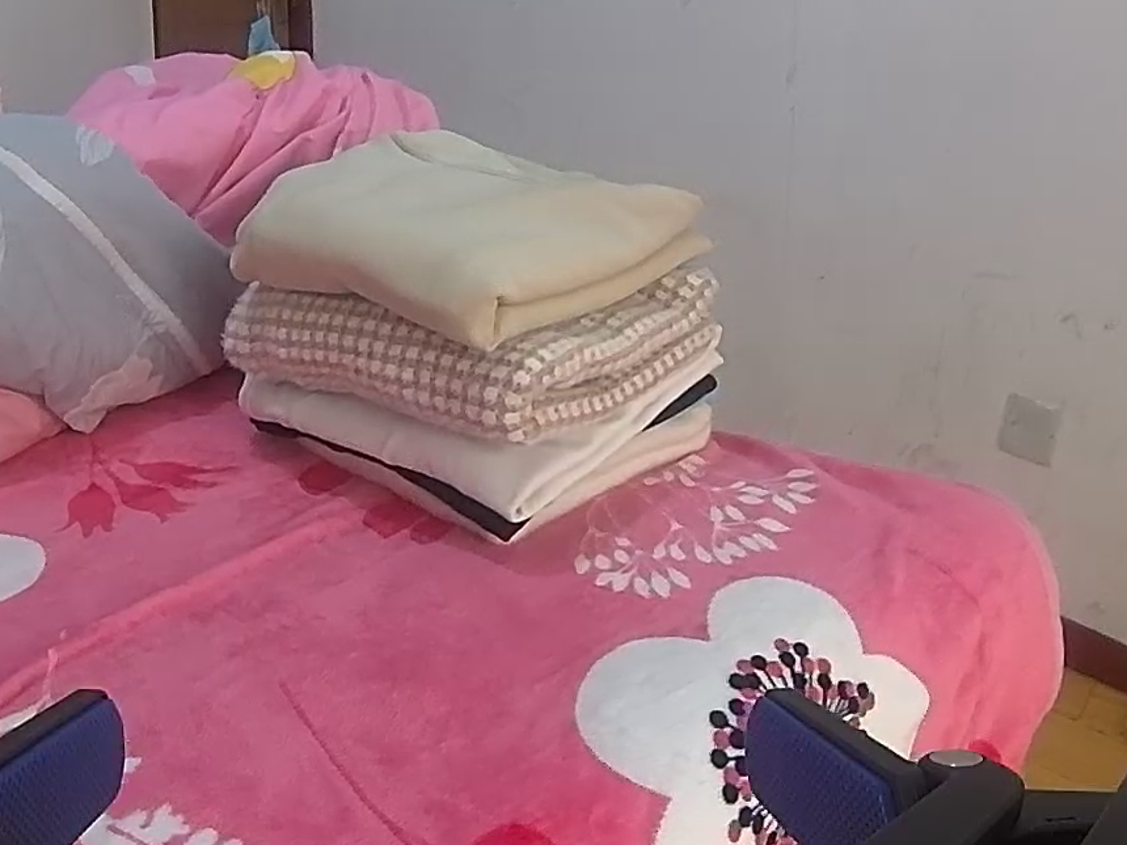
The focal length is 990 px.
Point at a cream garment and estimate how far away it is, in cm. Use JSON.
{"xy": [480, 244], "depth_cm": 54.6}
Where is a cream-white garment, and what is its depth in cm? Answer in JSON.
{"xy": [515, 481], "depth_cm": 57.1}
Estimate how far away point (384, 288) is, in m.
0.561
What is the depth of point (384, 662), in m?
0.509
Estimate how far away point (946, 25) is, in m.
1.092
